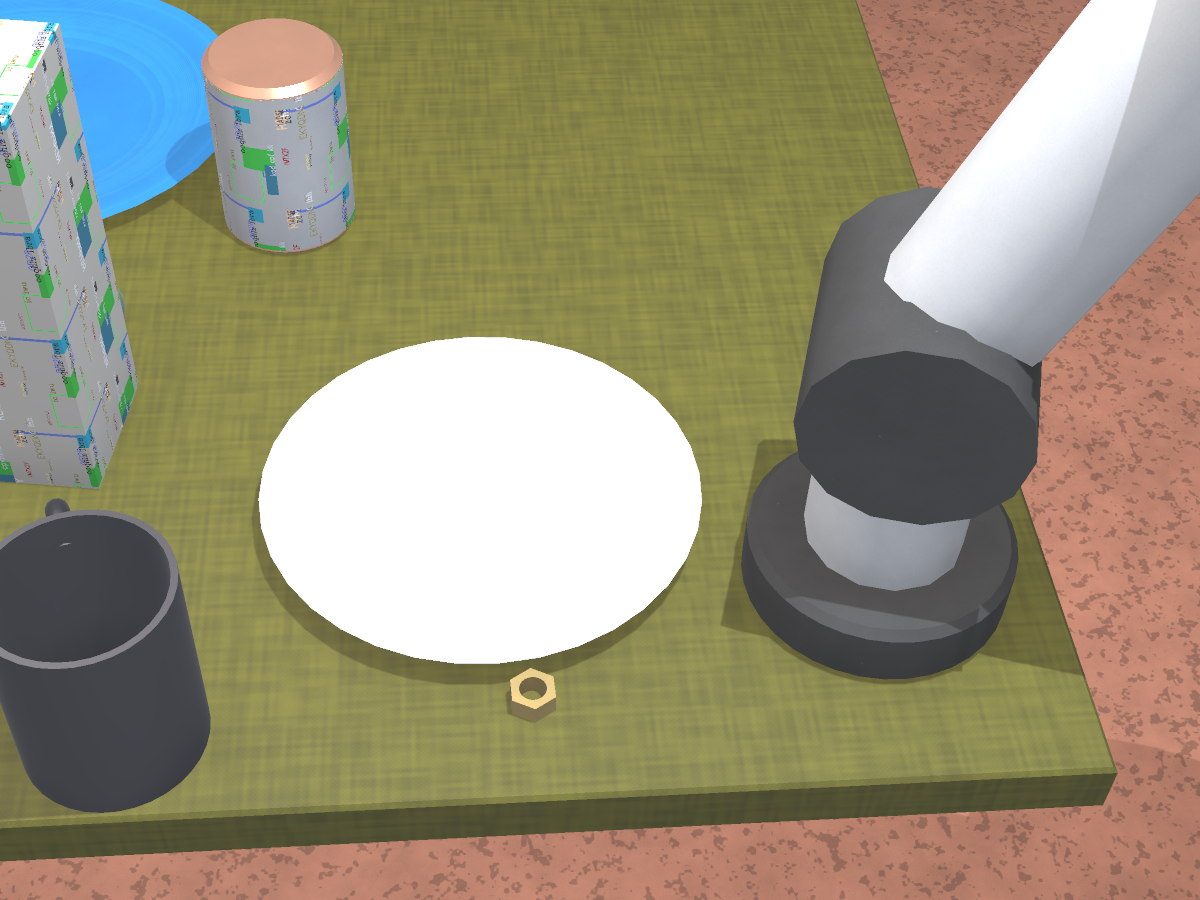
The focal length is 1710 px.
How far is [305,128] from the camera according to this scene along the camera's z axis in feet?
2.962

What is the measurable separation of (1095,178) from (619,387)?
333 mm

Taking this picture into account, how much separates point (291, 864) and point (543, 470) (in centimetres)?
65.9

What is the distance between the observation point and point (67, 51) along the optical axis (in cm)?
108.5

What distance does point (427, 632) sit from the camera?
0.765 meters

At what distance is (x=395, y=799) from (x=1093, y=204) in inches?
14.53

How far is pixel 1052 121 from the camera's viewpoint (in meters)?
0.594

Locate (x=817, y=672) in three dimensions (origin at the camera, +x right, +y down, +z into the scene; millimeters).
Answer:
(98, 101, 774)

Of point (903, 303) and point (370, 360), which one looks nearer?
point (903, 303)

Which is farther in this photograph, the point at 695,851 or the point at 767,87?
the point at 695,851

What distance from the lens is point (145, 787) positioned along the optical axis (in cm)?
70.7

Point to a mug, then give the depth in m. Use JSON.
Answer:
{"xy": [118, 697], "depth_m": 0.661}

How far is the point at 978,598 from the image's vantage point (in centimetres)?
76.2

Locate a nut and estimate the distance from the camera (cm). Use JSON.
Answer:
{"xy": [532, 684], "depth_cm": 75.8}

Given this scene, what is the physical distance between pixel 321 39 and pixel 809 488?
36.8 centimetres

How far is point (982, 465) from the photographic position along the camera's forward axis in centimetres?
67.6

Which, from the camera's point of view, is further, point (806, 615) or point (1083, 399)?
point (1083, 399)

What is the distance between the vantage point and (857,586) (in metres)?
0.764

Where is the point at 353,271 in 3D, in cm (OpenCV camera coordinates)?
(-13.7, -10.0, 95.4)
